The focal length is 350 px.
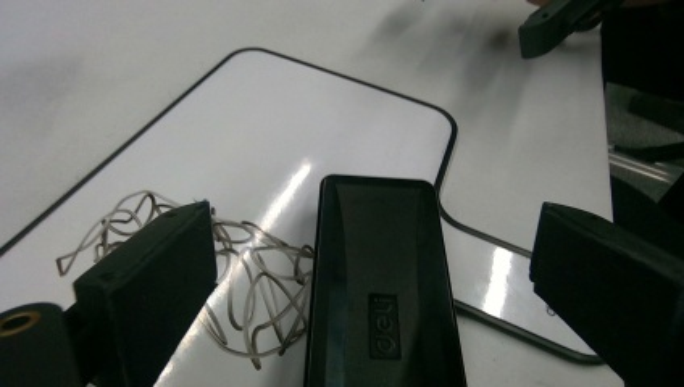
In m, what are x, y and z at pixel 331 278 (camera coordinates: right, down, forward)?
(-0.004, 0.029, 0.120)

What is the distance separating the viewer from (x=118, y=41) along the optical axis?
0.815ft

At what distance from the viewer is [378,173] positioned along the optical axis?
0.189 metres

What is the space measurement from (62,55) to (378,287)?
0.263 m

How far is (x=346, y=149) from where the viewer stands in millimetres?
198

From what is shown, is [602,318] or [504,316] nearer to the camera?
[602,318]

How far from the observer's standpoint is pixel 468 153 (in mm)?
207

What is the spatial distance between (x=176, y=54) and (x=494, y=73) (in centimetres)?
23.0

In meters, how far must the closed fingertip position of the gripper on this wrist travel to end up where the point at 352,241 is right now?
0.020

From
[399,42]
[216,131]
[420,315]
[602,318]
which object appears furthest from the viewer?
[399,42]

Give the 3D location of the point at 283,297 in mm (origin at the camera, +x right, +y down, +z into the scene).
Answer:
(-24, 43, 145)

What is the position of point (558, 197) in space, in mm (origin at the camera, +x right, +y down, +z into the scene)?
(120, 2, 193)

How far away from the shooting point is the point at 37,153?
0.184m

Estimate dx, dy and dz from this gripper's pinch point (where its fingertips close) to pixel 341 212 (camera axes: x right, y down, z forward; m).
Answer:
(-0.010, 0.000, 0.023)

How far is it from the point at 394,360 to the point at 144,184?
143mm

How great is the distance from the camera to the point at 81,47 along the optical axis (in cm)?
24.1

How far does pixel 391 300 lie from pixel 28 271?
148mm

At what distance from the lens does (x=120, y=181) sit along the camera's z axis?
17.3 cm

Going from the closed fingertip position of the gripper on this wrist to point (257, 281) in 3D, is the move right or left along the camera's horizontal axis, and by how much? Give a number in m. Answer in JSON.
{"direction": "left", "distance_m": 0.045}

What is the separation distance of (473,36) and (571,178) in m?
0.152

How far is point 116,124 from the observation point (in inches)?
7.89

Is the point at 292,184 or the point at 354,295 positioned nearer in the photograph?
the point at 354,295

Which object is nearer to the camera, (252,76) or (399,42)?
(252,76)

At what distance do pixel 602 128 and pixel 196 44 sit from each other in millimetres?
288

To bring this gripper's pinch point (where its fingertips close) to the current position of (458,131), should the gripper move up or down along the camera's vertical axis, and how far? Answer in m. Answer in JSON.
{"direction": "up", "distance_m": 0.046}

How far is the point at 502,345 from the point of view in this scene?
142mm

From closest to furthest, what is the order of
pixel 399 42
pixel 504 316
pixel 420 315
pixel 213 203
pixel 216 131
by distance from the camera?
pixel 420 315
pixel 504 316
pixel 213 203
pixel 216 131
pixel 399 42
